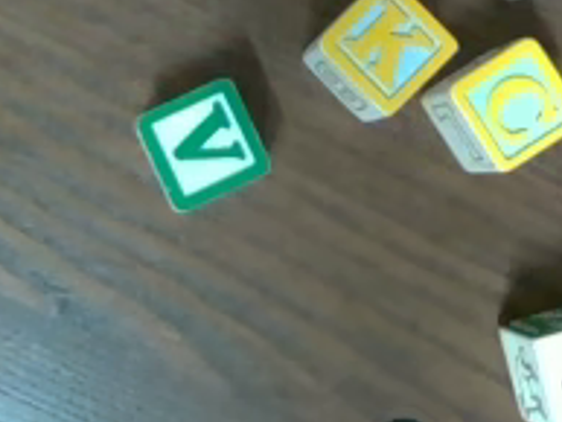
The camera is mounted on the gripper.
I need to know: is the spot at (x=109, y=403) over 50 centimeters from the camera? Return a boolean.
false
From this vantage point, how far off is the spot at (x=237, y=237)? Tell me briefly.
The camera is 30.1 centimeters from the spot at (x=237, y=237).
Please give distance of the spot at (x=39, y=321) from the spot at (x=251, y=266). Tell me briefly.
That's roughly 6.9 centimeters.
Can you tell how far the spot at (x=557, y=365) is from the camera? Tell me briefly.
About 28.5 centimeters.
